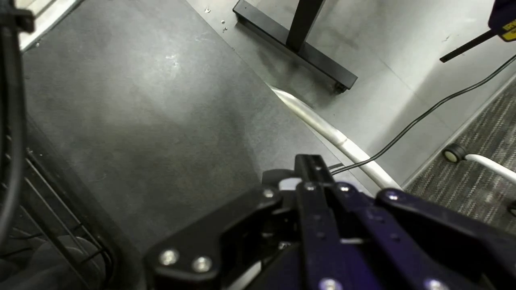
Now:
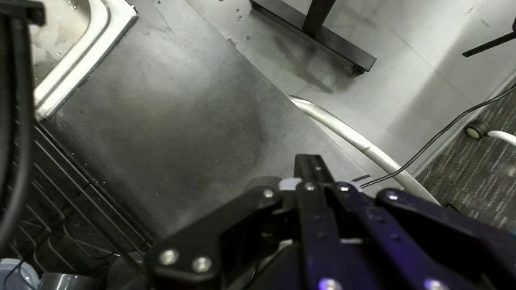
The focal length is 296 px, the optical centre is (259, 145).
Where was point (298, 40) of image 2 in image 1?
[282, 55]
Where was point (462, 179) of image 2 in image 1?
[440, 202]
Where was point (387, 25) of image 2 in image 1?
[368, 47]
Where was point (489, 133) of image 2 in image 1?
[467, 156]
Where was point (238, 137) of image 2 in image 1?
[204, 117]
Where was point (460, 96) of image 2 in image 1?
[438, 120]
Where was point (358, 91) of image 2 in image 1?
[339, 109]
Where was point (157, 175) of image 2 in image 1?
[108, 154]
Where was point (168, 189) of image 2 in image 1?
[119, 171]
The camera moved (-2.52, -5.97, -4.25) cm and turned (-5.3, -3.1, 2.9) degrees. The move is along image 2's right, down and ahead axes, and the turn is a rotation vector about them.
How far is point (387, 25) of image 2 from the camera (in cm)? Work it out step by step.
Match in image 1: (368, 47)
Lens distortion: small
Without the rotation = (368, 47) rotated by (5.3, 3.1, -2.9) degrees = (385, 7)
Parallax in y = 7 − 25 = -18 px
Pixels from centre = 7 − 145 = -138 px
Depth = (focal length × move down − pixels from centre × move ahead) ÷ parallax = (296 × (-5.97) − (-138) × (-4.25)) ÷ (-18) = (-1767.12 − 586.5) ÷ (-18) = -2353.62 ÷ (-18) = 130.8 cm
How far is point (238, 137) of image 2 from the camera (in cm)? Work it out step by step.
Match in image 1: (204, 117)
Lens distortion: small
Without the rotation = (204, 117) rotated by (5.3, 3.1, -2.9) degrees = (218, 92)
Parallax in y = 92 − 137 = -45 px
Pixels from centre = 92 − 145 = -53 px
Depth = (focal length × move down − pixels from centre × move ahead) ÷ parallax = (296 × (-5.97) − (-53) × (-4.25)) ÷ (-45) = (-1767.12 − 225.25) ÷ (-45) = -1992.37 ÷ (-45) = 44.3 cm
